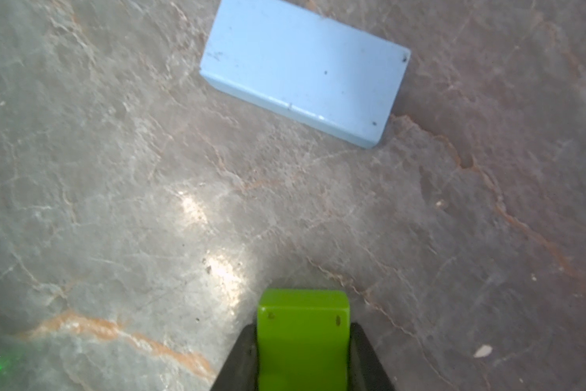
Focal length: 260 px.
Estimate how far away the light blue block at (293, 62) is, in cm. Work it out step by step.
Real span ≈ 6.0 cm
Edge pixels: (211, 31), (393, 100)
Span in pixels = √((393 - 211)² + (100 - 31)²) = 195 px
Distance = focal length · real span / span in pixels = 260 · 6.0 / 195 = 8.0 cm
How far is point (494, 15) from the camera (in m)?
0.094
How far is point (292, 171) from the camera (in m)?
0.098
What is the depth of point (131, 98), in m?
0.099
